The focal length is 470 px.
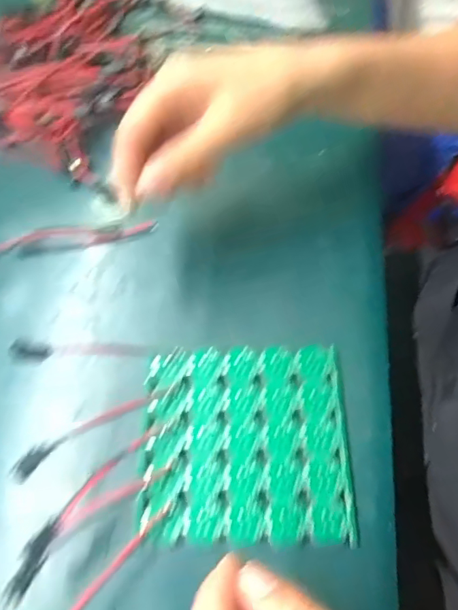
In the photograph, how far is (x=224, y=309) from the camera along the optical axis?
32.2 cm

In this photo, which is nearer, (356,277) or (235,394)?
(235,394)

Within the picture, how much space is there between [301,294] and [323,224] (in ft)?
0.193

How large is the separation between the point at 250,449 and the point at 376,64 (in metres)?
0.244

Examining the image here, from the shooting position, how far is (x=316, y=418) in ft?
0.924

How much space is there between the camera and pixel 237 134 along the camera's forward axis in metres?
0.261

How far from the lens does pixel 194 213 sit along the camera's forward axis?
348 millimetres

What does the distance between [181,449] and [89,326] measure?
10.5cm

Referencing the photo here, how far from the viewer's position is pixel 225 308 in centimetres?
32.2

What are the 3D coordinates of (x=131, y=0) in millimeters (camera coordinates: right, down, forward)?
(-94, -294, 436)

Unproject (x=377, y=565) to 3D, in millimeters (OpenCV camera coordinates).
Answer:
(78, 138, 257)

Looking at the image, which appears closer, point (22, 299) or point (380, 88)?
point (380, 88)

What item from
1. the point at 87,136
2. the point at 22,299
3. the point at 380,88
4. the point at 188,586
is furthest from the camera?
the point at 87,136

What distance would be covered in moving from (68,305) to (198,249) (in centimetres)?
9.9

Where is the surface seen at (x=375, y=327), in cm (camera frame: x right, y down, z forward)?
(9.7, 1.5, 31.2)

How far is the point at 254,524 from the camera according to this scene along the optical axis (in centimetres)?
26.0

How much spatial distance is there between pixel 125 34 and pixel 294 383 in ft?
1.152

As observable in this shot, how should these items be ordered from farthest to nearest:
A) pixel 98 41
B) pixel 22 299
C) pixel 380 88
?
pixel 98 41
pixel 22 299
pixel 380 88

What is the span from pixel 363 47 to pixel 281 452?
24.7 centimetres

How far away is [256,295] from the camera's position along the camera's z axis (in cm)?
32.4

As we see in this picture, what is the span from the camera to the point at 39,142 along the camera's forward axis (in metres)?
0.367

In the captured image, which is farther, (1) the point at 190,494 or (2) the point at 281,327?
(2) the point at 281,327

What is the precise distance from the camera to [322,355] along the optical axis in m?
0.296
